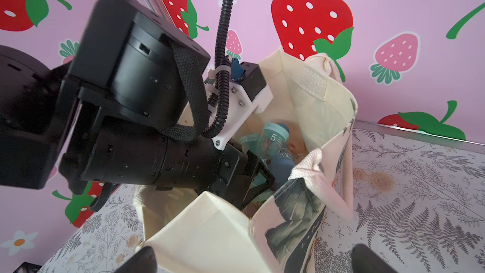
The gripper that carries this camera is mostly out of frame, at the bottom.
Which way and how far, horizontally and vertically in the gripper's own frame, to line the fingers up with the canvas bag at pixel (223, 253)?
Left by 3.1 centimetres, down by 9.4 centimetres

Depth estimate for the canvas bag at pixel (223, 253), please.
~20.3 centimetres

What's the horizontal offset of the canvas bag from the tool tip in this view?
Left by 3.1 centimetres

